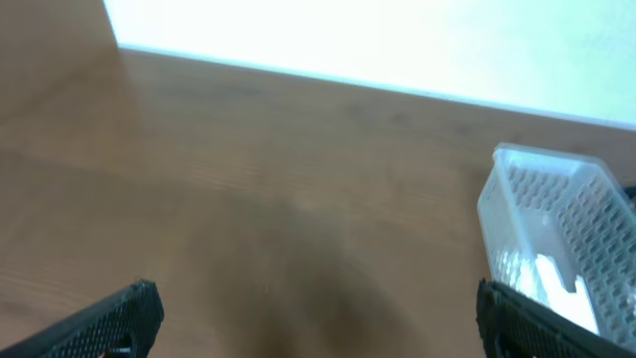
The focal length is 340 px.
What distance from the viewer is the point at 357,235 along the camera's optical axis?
416 millimetres

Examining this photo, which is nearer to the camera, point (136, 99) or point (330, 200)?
point (330, 200)

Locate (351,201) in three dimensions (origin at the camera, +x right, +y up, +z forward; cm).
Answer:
(4.5, -3.1, 45.5)

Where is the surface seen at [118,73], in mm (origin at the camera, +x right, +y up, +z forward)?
(-387, 204, 649)

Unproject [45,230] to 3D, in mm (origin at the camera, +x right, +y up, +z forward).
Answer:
(-317, -59, 386)

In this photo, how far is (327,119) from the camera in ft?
1.937

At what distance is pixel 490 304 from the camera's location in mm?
87

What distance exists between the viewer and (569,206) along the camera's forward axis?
43.3 cm

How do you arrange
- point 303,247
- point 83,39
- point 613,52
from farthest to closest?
point 83,39
point 613,52
point 303,247

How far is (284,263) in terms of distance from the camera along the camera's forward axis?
38.0cm

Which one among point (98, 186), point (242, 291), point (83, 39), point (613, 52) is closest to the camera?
point (242, 291)

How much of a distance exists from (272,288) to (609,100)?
0.679 meters

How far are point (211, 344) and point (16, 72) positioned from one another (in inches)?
21.41

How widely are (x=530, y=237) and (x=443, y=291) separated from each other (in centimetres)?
15.7

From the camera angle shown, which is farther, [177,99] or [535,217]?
[177,99]

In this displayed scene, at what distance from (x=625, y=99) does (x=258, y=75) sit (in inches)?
26.61

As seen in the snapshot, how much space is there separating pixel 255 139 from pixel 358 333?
1.072 ft

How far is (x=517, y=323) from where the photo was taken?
0.247 feet

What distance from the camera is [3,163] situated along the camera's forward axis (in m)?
0.457

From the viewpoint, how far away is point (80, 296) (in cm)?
33.4

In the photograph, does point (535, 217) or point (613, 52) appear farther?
point (613, 52)

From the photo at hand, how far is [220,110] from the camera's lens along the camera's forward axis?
0.585 meters

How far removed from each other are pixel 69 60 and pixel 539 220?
2.708 ft
